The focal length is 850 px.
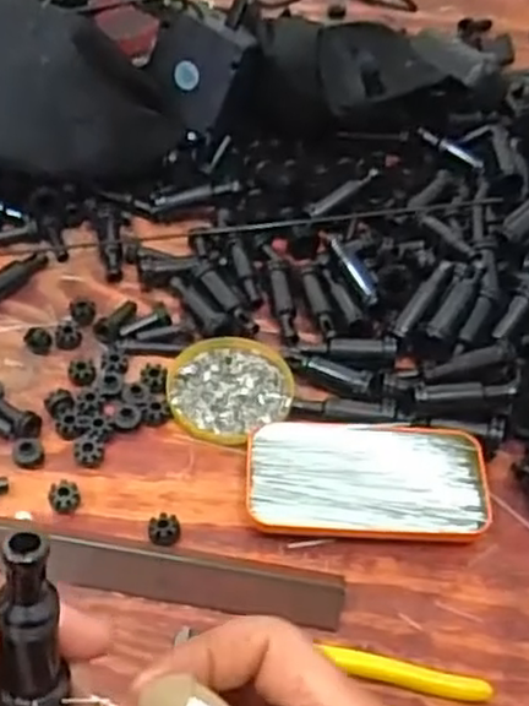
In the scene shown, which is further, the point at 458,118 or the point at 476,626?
the point at 458,118

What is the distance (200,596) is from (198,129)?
15.59 inches

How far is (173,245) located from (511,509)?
1.045 ft

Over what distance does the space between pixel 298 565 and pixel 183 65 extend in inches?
16.26

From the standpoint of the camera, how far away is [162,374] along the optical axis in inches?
22.50

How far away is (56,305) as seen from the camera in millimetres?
631

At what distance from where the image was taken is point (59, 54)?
639mm

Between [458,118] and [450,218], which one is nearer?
[450,218]

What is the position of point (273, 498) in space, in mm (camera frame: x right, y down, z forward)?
(6, 88, 507)

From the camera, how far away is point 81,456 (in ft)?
1.721

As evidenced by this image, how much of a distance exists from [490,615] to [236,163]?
0.423 m

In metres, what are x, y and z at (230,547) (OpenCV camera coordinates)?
(-0.020, 0.116, 0.495)

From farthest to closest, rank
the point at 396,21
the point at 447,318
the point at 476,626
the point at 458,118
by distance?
1. the point at 396,21
2. the point at 458,118
3. the point at 447,318
4. the point at 476,626

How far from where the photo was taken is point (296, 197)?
0.684m

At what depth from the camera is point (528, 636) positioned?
475mm

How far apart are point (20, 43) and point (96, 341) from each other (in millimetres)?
228

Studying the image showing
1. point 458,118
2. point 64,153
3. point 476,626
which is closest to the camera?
point 476,626

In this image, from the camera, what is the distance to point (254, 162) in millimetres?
726

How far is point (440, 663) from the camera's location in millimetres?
458

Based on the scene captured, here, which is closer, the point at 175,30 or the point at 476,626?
the point at 476,626

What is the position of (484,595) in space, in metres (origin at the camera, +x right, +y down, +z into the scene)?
(0.127, 0.140, 0.488)

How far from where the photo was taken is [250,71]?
2.278 feet

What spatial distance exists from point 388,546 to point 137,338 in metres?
0.226
